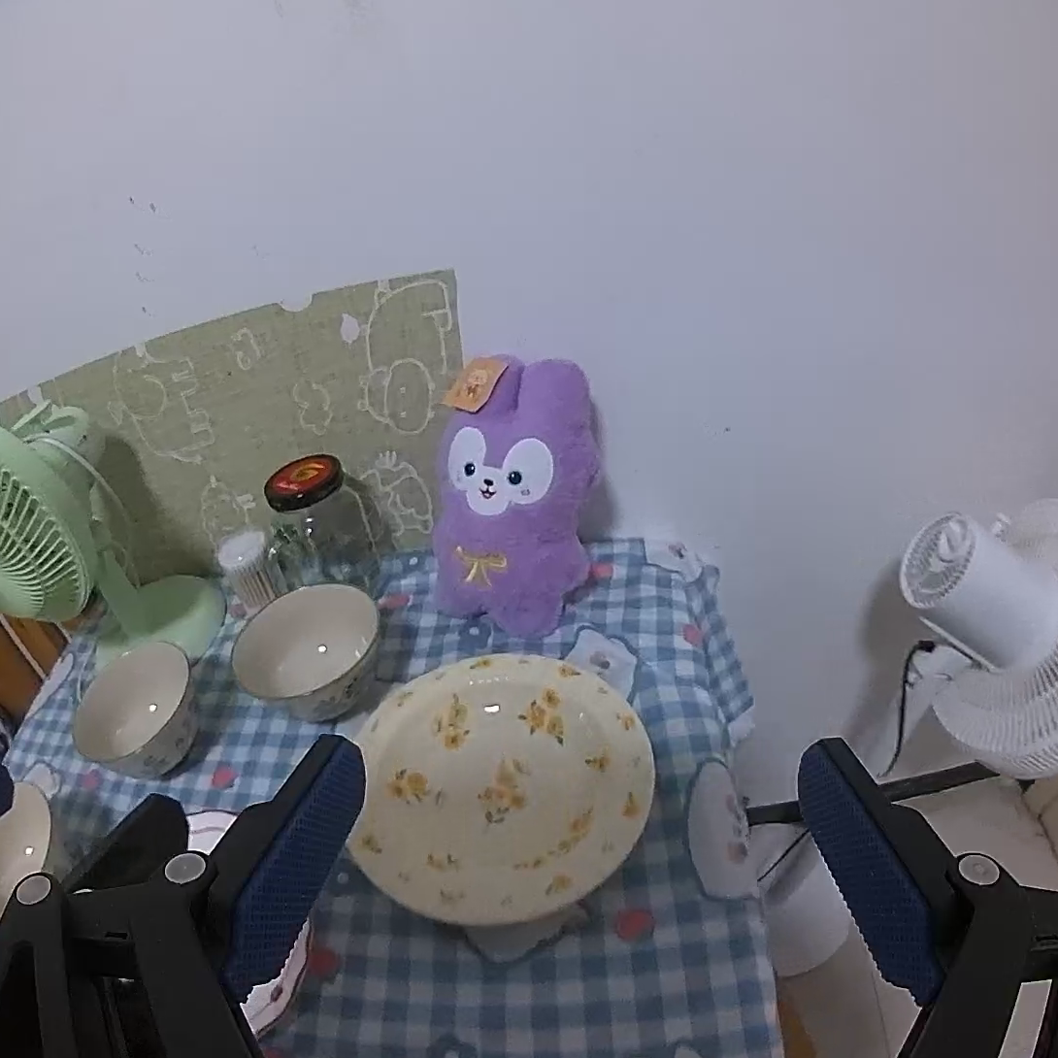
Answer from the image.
**Question:** The white floor fan is fixed in place; which horizontal direction should the purple plush toy be shifted to reach it?
**Answer:** right

**Question:** Is the width of the purple plush toy larger than 8.7 inches? Write 1 for yes and 0 for no.
**Answer:** 0

**Question:** To put the plate located at <512, 771> where the black lid is, should it go right or left in the photo?
**Answer:** left

**Question:** Assuming the plate located at <512, 771> stays put, should the black lid be carried down or up in the picture to reach it?
**Answer:** down

